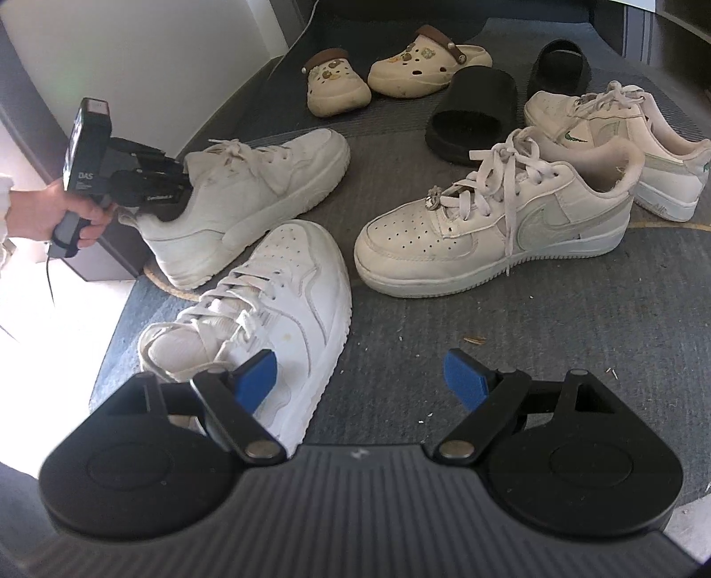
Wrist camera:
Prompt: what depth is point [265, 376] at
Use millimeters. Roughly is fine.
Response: 116 mm

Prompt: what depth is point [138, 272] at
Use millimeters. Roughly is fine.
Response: 446 mm

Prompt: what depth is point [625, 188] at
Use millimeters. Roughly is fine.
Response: 203 mm

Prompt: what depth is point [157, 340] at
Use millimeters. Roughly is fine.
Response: 178 mm

